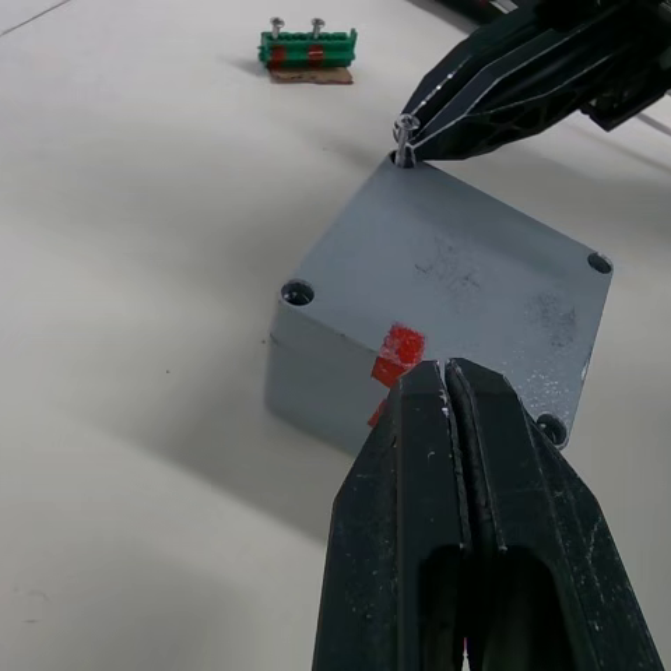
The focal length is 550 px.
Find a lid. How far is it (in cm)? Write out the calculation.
Location: (459, 280)
Edges: (333, 226), (590, 354)
Size in pixels = √((590 − 333)² + (354 − 226)²) = 287 px
Actual size ≈ 7.5 cm
Distance from the camera = focal length × actual size ÷ size in pixels = 550 × 7.5 ÷ 287 = 14.4 cm
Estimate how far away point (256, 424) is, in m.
0.163
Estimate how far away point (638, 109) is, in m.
0.173
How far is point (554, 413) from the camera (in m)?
0.129
